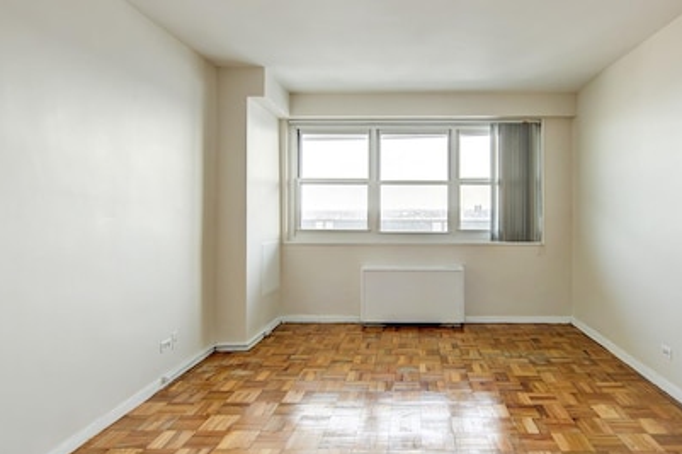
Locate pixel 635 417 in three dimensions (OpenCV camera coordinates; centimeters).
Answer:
(175, 113, 303)

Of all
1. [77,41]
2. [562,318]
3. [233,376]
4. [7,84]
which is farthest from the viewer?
[562,318]

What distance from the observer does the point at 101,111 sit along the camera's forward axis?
3.20 m

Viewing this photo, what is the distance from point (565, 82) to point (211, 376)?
13.7 ft

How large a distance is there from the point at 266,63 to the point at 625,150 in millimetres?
3113

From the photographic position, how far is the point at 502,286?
582 cm

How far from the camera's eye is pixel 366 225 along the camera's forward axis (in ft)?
20.2

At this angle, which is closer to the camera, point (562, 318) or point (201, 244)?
point (201, 244)

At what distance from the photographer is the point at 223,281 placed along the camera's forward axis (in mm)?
4896

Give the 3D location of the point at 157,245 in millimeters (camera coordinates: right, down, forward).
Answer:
(-1239, 129, 3858)

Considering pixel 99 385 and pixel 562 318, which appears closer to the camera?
pixel 99 385

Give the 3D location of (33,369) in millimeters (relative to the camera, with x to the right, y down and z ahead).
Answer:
(-1381, 649, 2616)

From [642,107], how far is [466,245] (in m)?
2.44

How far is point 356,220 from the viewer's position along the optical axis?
6.18 metres

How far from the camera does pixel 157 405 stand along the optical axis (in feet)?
11.7

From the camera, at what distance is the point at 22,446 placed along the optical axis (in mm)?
2561

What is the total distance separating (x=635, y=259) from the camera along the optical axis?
159 inches

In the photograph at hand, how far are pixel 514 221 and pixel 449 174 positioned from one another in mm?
899

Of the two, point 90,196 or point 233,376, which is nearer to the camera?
point 90,196

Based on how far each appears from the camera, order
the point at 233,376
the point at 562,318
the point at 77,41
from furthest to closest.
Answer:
the point at 562,318 → the point at 233,376 → the point at 77,41

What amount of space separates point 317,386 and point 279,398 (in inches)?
13.0

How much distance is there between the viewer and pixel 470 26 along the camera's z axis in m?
3.58

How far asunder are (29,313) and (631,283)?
4028 millimetres
